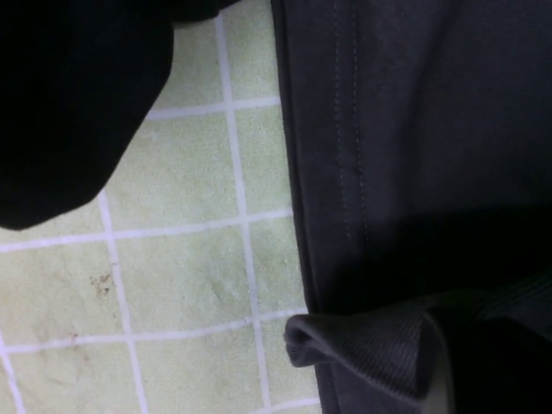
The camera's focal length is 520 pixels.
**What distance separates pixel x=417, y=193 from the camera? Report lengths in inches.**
6.9 in.

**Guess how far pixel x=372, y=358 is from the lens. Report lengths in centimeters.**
14.0 cm.

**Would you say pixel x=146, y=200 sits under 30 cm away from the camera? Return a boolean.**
True

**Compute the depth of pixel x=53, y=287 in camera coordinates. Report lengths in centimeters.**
18.6 cm.

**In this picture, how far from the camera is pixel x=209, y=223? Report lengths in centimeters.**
18.2 cm.

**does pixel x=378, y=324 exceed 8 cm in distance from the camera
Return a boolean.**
True

